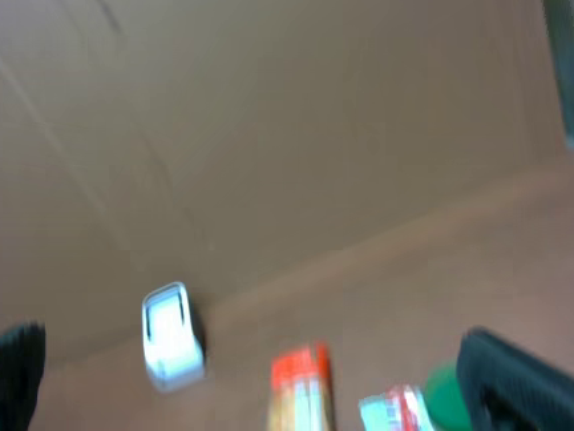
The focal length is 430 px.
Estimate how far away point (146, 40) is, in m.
0.661
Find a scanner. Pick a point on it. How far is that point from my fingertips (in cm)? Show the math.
Where the fingertips would meet: pixel (253, 348), depth ~ 9.5 cm
Scanner: pixel (170, 335), depth ~ 70.7 cm
Forward = object depth - fingertip depth = 70.7 - 9.5 = 61.2 cm
Right of the fingertips ~ -13.7 cm
Down from the fingertips ~ 20.5 cm
Distance = sqrt(forward**2 + right**2 + down**2) = sqrt(61.2**2 + (-13.7)**2 + 20.5**2) = 66.0 cm
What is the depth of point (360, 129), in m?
0.727
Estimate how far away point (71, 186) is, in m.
0.753
